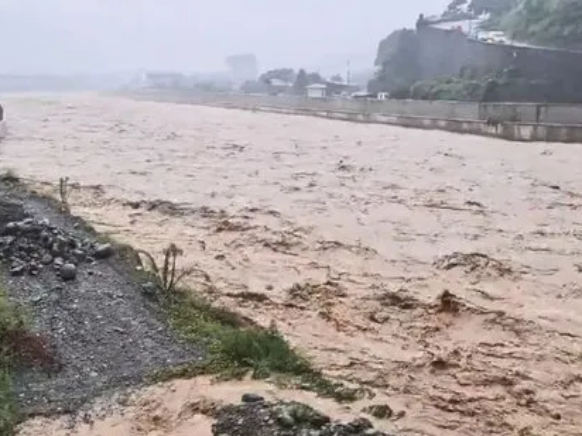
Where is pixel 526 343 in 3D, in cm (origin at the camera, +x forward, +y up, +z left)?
(1040, -141, -264)

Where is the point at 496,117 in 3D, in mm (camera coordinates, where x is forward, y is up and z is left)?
(38472, 4166, -8536)

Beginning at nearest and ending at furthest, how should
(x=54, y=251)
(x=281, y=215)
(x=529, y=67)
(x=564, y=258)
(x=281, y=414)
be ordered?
(x=281, y=414) < (x=54, y=251) < (x=564, y=258) < (x=281, y=215) < (x=529, y=67)

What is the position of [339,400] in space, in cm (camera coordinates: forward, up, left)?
(836, -165, -44)

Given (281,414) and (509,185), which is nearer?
(281,414)

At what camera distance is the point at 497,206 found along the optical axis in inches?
788

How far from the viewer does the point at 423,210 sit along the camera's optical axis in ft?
63.8

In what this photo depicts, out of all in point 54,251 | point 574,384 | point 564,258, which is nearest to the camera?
point 574,384

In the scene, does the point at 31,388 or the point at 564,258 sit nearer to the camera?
the point at 31,388

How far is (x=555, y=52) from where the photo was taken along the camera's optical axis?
154ft

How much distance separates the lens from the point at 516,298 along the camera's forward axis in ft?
40.2

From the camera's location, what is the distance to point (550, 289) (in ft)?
41.6

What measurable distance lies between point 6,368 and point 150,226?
874 centimetres

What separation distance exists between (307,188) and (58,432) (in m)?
15.9

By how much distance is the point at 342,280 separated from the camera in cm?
1320

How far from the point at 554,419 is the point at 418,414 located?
1228 millimetres

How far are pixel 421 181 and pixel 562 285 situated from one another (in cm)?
1184

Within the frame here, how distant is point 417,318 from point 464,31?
2526 inches

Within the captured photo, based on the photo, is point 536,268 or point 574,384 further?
point 536,268

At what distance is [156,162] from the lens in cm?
2997

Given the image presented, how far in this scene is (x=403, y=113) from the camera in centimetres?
4810

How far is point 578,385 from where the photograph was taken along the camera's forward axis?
360 inches

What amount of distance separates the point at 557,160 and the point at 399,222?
12.8 meters
